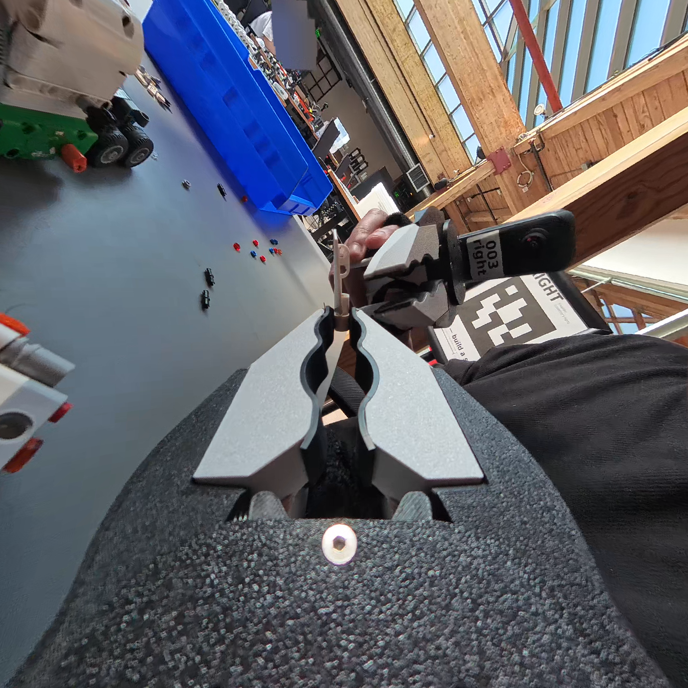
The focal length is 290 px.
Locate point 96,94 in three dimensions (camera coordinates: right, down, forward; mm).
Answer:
(-126, -128, 147)

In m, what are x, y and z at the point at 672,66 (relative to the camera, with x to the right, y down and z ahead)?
(2.531, -2.134, 2.223)

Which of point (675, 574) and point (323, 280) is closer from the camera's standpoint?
point (675, 574)

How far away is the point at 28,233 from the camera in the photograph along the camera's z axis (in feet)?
0.475

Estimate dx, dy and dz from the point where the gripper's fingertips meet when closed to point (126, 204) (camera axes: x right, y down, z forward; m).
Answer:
(-0.161, -0.089, 0.060)

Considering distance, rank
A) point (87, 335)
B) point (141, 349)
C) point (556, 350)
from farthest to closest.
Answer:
1. point (556, 350)
2. point (141, 349)
3. point (87, 335)

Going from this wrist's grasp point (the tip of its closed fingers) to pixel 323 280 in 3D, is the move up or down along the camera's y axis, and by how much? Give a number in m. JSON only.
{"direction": "up", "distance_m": 0.109}

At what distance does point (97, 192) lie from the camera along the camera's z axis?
0.641ft

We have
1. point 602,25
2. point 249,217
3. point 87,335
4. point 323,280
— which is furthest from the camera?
point 602,25

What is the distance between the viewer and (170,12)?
14.57 inches

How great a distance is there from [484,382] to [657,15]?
213.37 inches

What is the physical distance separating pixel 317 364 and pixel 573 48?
6461 millimetres

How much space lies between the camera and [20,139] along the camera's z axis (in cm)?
13.9

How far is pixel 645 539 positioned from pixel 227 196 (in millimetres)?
511

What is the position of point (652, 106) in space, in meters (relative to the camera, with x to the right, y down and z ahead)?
(2.852, -2.192, 2.670)

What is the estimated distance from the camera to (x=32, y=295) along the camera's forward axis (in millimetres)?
132

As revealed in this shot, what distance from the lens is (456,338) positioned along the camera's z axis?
680 mm

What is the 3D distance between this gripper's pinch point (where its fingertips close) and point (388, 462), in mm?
95

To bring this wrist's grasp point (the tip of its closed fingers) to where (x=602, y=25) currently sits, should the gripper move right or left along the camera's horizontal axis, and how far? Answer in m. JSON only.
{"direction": "right", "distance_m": 3.180}

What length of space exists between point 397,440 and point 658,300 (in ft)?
14.954

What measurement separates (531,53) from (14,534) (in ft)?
19.610

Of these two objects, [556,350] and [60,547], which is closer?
[60,547]

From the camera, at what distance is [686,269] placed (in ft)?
8.264

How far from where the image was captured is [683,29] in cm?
286.6

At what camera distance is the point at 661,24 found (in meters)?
3.029

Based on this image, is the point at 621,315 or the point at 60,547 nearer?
the point at 60,547

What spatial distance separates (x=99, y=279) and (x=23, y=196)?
2.05 inches
